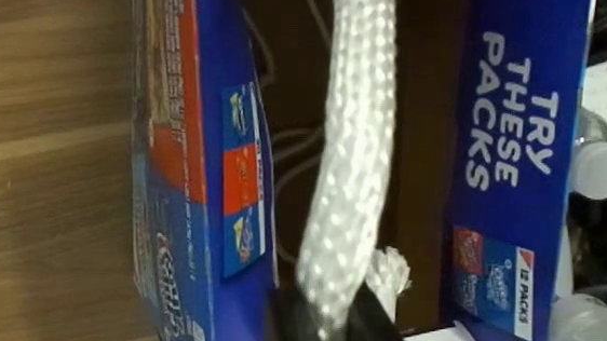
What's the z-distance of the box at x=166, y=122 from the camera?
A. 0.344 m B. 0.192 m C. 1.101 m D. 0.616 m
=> A. 0.344 m
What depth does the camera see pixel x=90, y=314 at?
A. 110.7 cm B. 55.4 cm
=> B. 55.4 cm
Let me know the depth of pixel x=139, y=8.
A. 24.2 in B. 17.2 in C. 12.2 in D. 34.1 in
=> B. 17.2 in
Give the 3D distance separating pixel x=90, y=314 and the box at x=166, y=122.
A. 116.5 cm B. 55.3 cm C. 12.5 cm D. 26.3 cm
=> D. 26.3 cm
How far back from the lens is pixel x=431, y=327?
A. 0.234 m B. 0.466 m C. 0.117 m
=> B. 0.466 m
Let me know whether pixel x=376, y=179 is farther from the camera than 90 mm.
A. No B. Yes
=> B. Yes
